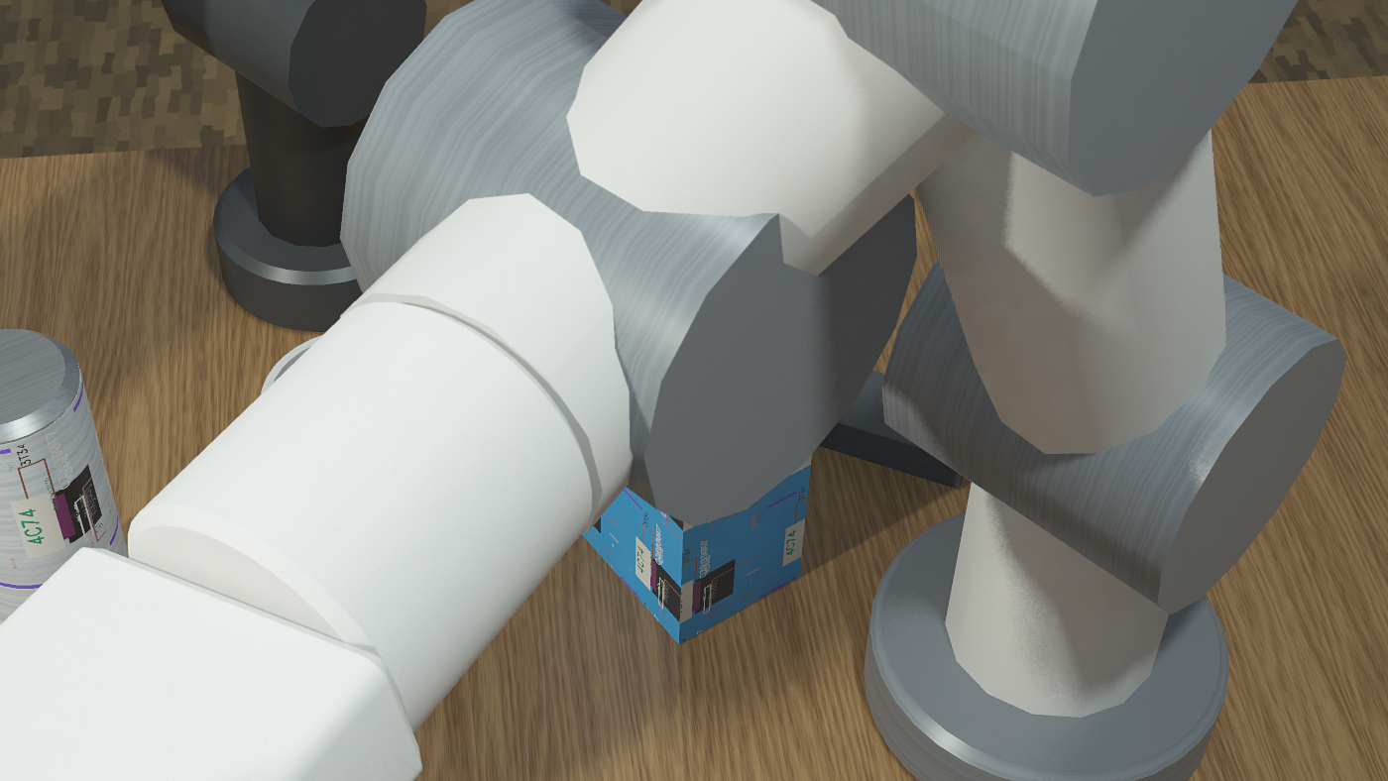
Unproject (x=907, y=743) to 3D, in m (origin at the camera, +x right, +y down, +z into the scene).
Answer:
(0.075, 0.124, 0.721)

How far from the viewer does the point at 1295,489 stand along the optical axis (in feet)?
2.74

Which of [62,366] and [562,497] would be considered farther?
[62,366]

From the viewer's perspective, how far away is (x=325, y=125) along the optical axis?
804 mm

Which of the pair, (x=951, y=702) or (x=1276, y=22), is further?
(x=951, y=702)

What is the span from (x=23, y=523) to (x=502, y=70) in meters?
0.29

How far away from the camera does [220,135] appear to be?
2.33m

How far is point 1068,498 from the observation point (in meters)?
0.61

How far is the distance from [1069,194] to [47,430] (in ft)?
1.17

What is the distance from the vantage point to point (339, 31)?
782mm

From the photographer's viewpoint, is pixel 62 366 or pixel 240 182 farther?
pixel 240 182

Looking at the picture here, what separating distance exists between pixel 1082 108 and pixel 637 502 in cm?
38.4

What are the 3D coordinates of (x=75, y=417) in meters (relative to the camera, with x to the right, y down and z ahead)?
(-0.203, 0.009, 0.675)

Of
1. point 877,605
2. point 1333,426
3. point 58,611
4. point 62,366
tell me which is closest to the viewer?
point 58,611

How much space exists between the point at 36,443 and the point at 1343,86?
2.189 ft

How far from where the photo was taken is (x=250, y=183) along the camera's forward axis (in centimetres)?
89.5

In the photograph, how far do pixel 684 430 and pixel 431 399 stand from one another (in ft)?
0.22

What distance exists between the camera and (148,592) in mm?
421

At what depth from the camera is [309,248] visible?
867 millimetres

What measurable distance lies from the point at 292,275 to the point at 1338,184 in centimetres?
48.7

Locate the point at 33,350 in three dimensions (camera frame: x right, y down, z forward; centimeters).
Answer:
(-21.9, -1.3, 68.0)

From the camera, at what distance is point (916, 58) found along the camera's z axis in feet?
1.33

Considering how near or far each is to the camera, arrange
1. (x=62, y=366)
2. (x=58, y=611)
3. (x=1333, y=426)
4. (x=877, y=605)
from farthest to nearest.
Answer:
(x=1333, y=426) → (x=877, y=605) → (x=62, y=366) → (x=58, y=611)
